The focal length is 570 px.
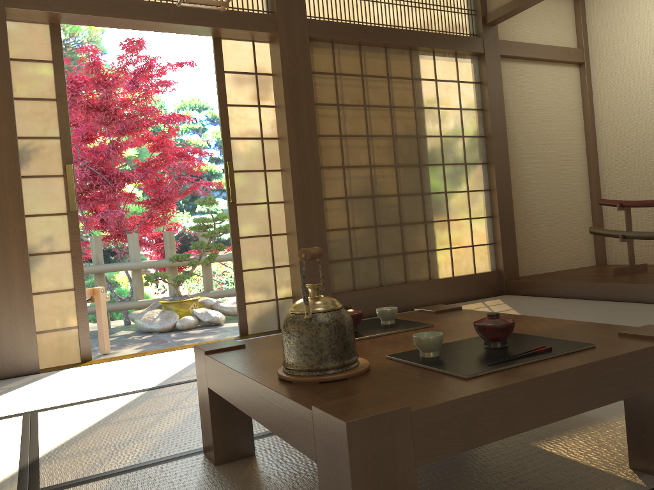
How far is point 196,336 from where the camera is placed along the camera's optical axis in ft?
16.6

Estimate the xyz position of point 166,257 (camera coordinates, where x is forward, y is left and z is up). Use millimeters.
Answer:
(6579, 1866, -145)

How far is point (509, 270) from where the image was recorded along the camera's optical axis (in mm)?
5231

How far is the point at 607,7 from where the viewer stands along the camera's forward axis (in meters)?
5.61

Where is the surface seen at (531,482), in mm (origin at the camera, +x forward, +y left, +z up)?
(1417, -512, -593)

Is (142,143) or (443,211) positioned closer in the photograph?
(443,211)

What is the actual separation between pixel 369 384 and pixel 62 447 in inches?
54.3

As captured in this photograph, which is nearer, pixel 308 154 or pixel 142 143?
pixel 308 154

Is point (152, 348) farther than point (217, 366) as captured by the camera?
Yes

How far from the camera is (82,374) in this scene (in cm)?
327

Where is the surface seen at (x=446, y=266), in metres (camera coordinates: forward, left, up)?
(5.01, -1.06, -0.19)

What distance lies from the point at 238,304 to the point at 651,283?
2976mm

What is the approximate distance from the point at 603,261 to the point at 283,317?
139 inches

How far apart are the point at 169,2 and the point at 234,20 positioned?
459 millimetres

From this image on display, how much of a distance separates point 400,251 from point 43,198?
2721 mm

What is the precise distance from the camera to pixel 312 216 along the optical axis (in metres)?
4.32

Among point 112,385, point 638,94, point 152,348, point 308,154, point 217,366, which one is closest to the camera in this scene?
point 217,366

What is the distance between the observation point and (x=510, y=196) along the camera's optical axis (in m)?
5.27

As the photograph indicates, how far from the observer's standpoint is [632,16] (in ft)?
17.7

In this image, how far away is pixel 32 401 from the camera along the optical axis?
272 centimetres

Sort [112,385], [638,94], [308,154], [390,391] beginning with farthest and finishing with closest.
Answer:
[638,94], [308,154], [112,385], [390,391]

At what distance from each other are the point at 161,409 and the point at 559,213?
458 centimetres

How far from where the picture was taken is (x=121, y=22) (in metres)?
3.79
